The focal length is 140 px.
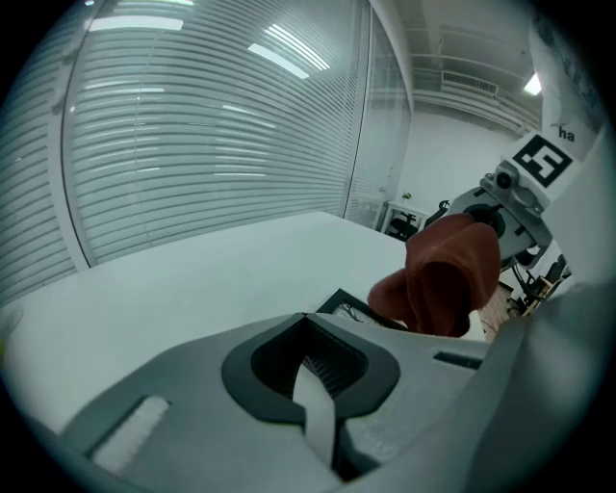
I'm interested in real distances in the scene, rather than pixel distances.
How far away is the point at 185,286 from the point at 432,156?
128.17 inches

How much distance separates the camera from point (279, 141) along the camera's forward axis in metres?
0.403

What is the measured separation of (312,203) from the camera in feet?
2.198

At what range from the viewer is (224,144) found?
29.3 centimetres

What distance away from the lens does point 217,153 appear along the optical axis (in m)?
0.289

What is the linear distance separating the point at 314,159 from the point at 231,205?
0.385 meters

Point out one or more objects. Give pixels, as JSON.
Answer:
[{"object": "cloth", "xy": [448, 279]}]

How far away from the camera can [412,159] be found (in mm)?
2027

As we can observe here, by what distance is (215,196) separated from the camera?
0.334 m

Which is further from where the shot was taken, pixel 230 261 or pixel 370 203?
pixel 370 203

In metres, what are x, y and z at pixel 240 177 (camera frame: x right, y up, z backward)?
(-0.192, 0.187, -0.365)

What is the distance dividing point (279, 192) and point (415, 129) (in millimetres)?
2997

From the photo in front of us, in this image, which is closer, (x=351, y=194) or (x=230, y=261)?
(x=230, y=261)

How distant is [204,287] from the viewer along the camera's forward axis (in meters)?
0.199

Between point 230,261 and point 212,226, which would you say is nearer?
point 230,261

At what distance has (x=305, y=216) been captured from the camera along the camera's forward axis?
612mm

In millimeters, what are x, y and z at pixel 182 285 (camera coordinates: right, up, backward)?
(-205, -67, -188)

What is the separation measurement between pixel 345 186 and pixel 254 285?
0.787 m
